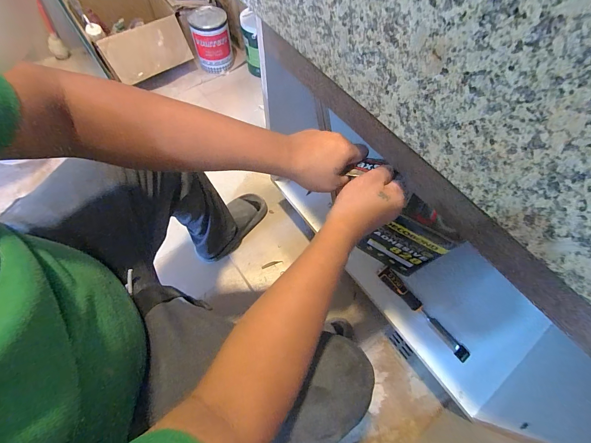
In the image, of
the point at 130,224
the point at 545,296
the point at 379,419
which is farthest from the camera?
the point at 379,419

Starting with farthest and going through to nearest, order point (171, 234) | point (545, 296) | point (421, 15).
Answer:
1. point (171, 234)
2. point (545, 296)
3. point (421, 15)

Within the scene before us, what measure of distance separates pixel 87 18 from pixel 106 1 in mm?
357

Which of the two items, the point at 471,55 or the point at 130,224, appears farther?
the point at 130,224

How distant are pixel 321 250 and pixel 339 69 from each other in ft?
0.682

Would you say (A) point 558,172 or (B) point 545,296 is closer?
(A) point 558,172

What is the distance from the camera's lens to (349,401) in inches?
12.28

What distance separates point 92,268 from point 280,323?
0.761ft

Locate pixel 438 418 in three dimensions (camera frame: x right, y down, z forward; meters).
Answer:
(0.379, 0.521, 0.729)

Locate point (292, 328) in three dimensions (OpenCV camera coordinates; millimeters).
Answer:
(-3, 106, 273)

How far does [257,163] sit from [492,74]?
243 mm

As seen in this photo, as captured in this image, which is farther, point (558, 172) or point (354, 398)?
point (354, 398)

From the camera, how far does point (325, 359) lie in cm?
33.0

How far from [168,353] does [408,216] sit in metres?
0.453

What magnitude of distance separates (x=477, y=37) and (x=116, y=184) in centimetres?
48.4

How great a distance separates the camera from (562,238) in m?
0.215

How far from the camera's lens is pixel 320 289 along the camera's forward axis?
29.4 centimetres

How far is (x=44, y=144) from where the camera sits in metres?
0.270

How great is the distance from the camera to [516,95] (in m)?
0.189

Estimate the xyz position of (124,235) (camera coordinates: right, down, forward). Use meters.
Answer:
(-0.284, 0.023, 0.456)

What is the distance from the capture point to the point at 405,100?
0.867 feet

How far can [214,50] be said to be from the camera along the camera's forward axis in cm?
127.6

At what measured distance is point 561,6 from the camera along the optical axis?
0.150 m
